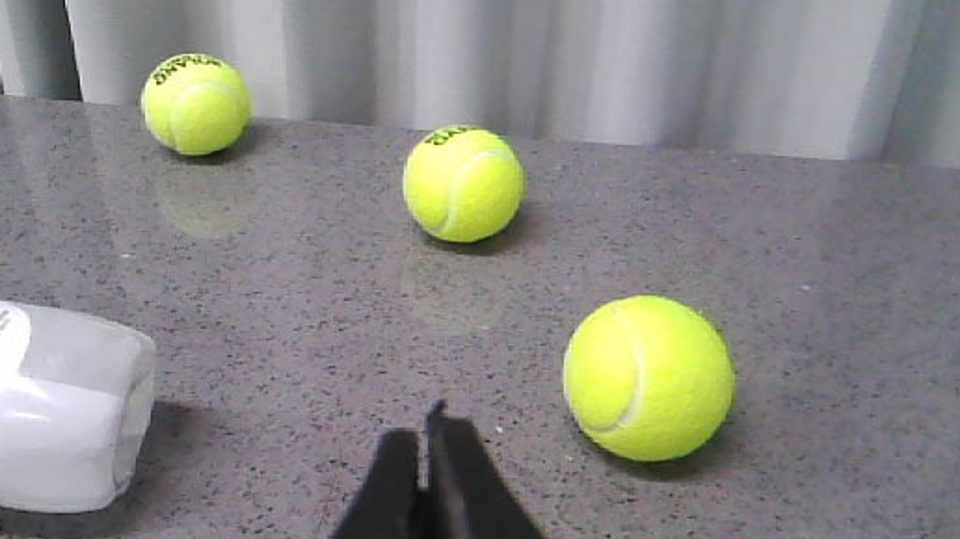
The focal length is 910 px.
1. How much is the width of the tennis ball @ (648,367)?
6.6 centimetres
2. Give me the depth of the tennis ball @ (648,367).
35.2 centimetres
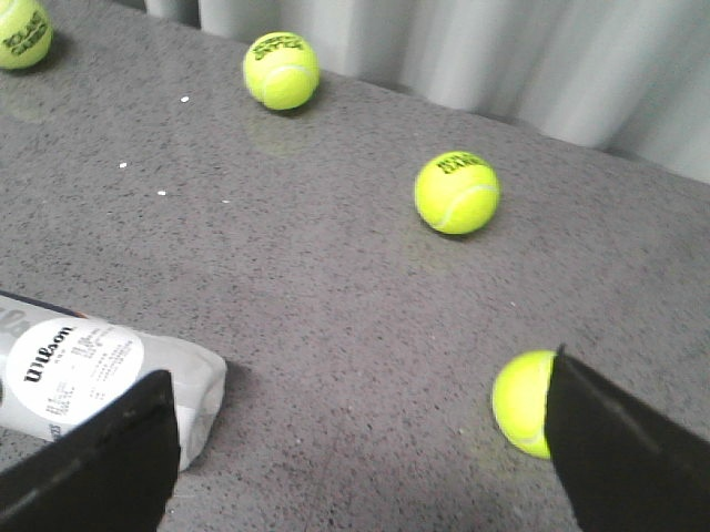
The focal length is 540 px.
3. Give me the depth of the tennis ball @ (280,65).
47.8 centimetres
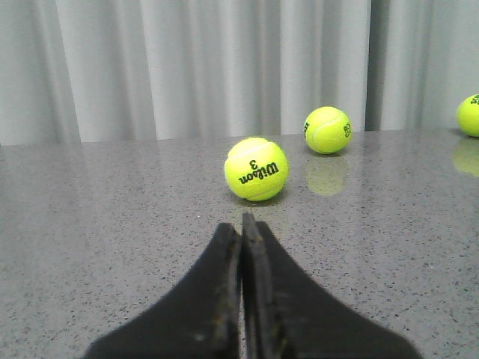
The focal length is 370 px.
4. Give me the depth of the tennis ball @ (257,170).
36.3 centimetres
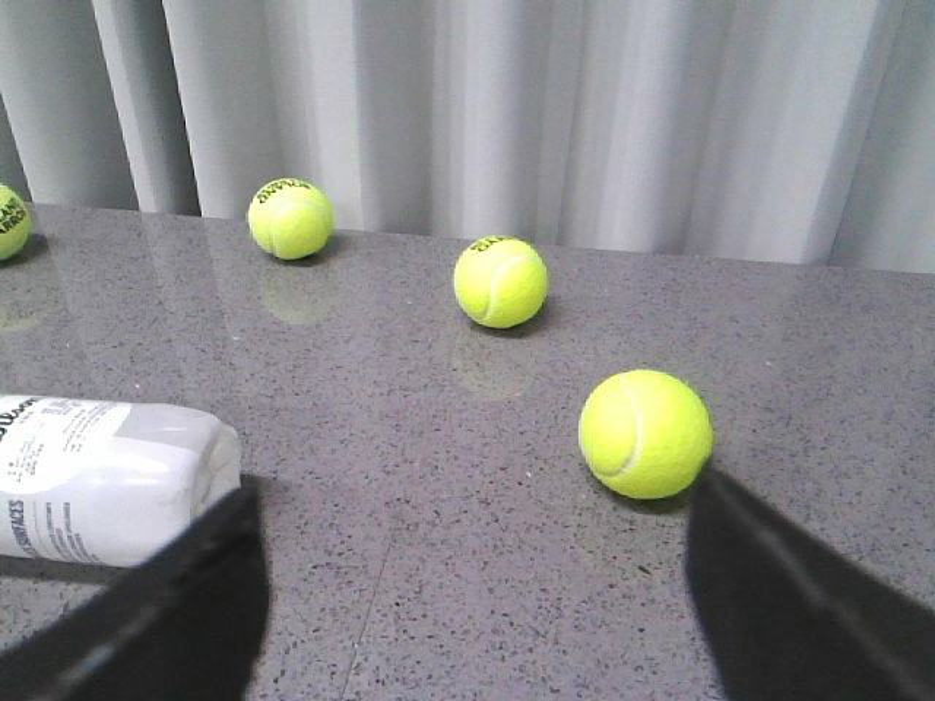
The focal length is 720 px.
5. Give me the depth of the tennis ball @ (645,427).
35.4 centimetres
